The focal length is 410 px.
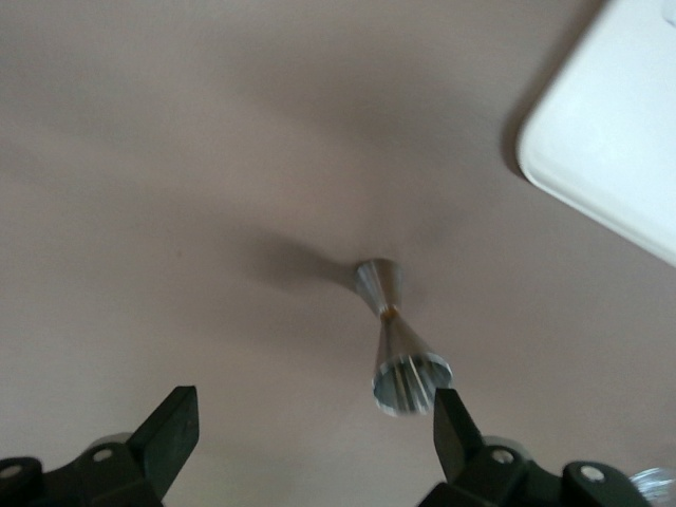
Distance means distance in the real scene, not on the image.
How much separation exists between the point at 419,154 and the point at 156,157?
17.8 cm

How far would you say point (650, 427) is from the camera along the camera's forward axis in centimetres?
48.8

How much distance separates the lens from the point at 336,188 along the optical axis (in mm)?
294

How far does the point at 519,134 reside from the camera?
0.288m

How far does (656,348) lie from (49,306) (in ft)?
1.851

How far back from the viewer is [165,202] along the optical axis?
28.4 centimetres

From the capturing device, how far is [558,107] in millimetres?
280

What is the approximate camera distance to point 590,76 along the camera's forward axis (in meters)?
0.272

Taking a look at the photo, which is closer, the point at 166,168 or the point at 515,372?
the point at 166,168

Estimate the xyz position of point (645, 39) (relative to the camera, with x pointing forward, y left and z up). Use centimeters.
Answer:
(26.5, -19.8, 14.2)

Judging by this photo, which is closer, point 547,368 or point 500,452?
point 500,452

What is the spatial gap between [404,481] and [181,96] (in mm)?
467

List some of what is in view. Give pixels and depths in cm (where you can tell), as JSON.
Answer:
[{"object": "small metal jigger", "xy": [396, 338]}, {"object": "cream tray", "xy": [613, 137], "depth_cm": 29.6}]

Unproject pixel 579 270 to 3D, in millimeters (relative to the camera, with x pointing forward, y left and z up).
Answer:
(356, -208, -11)

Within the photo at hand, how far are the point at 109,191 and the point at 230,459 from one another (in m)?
0.303

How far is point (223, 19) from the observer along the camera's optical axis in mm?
235

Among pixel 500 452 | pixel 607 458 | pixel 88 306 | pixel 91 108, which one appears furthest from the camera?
pixel 607 458

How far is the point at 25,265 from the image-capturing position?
0.295 meters
